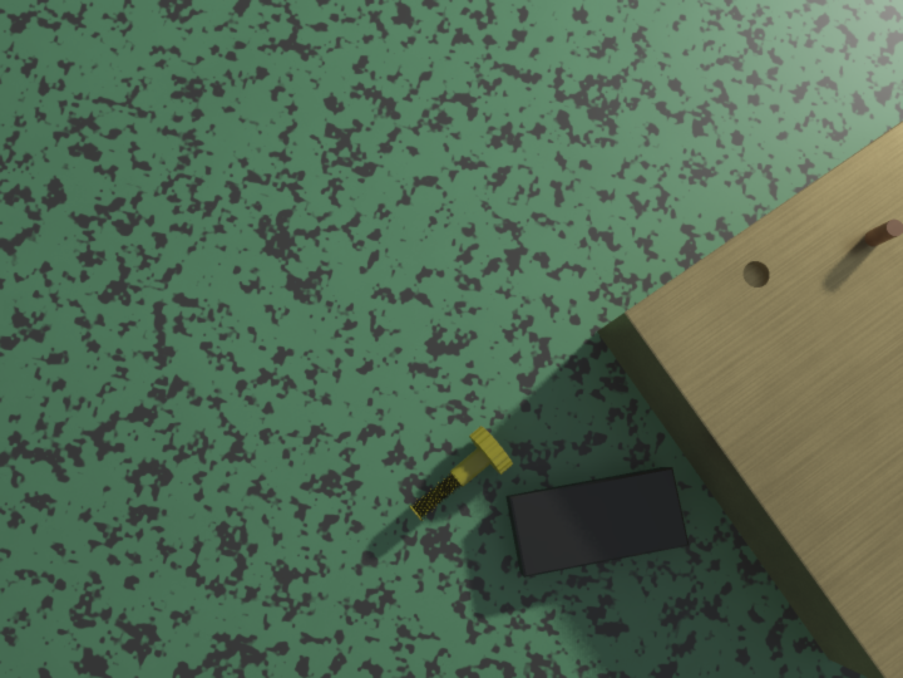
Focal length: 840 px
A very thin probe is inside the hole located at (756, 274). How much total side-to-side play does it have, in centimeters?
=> 1
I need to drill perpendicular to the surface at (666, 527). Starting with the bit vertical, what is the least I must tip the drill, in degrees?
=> 0
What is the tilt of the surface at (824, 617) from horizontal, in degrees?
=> 90
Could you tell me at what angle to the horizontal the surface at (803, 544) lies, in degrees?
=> 0
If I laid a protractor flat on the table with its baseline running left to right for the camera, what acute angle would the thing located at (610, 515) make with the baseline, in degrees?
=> 10
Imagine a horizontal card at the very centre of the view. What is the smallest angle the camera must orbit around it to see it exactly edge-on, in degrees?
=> 81
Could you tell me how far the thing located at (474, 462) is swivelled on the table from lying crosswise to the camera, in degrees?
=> 39
